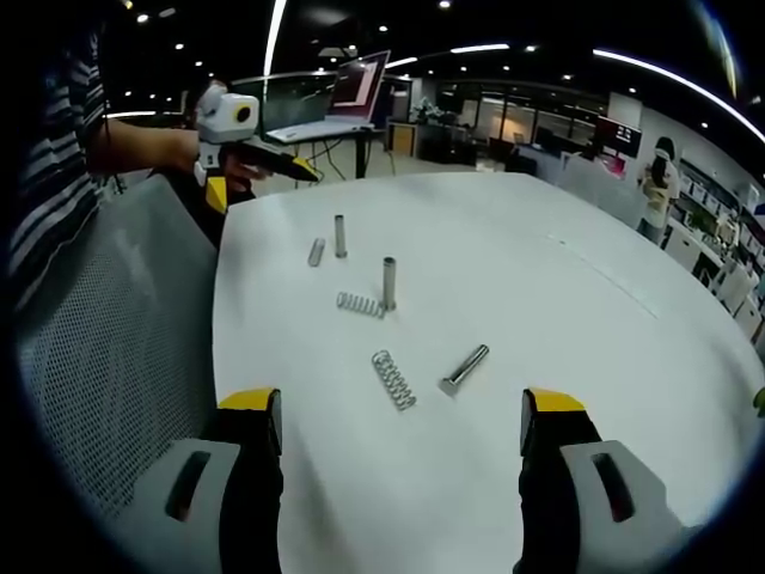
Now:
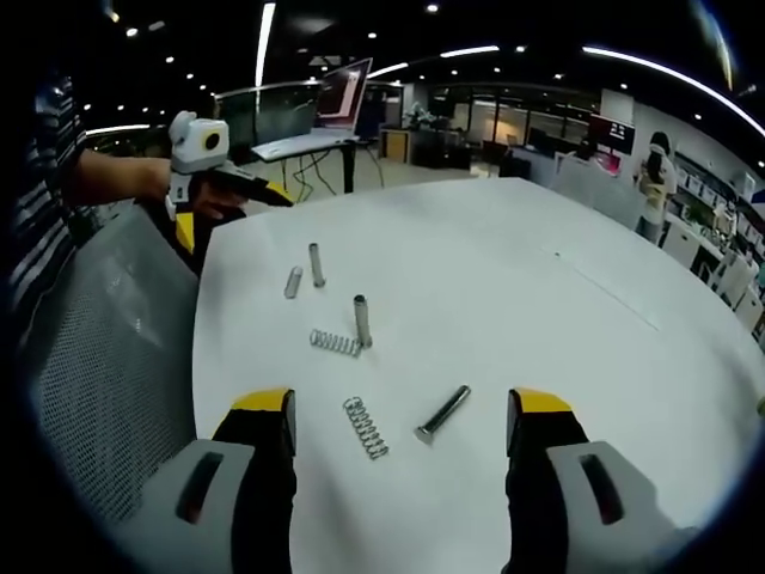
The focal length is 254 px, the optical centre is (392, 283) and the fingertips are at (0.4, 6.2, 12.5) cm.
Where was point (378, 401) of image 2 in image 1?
[403, 356]
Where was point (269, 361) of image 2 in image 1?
[294, 322]
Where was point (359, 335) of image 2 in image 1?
[384, 298]
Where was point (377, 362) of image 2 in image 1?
[401, 323]
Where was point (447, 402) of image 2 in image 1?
[468, 357]
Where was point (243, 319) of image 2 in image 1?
[265, 286]
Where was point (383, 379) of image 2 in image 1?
[407, 337]
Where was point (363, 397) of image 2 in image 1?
[391, 351]
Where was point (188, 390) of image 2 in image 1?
[208, 353]
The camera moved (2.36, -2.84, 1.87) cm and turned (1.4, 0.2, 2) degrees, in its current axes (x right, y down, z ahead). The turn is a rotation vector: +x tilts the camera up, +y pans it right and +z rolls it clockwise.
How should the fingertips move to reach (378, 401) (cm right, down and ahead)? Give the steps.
Match in image 1: (403, 356)
Lens distortion: too large to triangulate
Estimated depth: about 19.5 cm
Right of the camera: about -1.2 cm
Down from the camera: about 9.8 cm
Offset = (right, down, depth) - fingertips = (-1.2, 9.8, 19.5) - (0.4, 6.2, 12.5) = (-1.6, 3.6, 7.0) cm
Between the fingers? no
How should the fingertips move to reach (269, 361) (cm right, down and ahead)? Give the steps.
Match in image 1: (294, 322)
Lens distortion: too large to triangulate
Estimated depth: about 22.1 cm
Right of the camera: about -12.1 cm
Down from the camera: about 7.7 cm
Offset = (right, down, depth) - fingertips = (-12.1, 7.7, 22.1) - (0.4, 6.2, 12.5) = (-12.5, 1.5, 9.6) cm
Between the fingers? no
